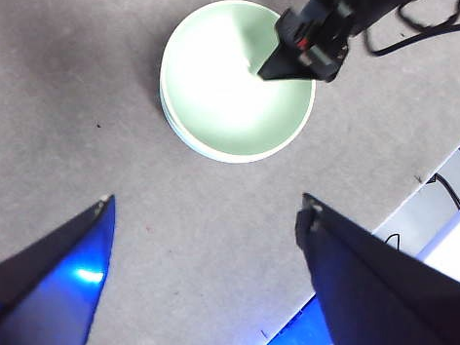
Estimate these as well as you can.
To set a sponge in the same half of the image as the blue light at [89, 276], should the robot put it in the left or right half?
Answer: left
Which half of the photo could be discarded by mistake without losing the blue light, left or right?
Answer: right
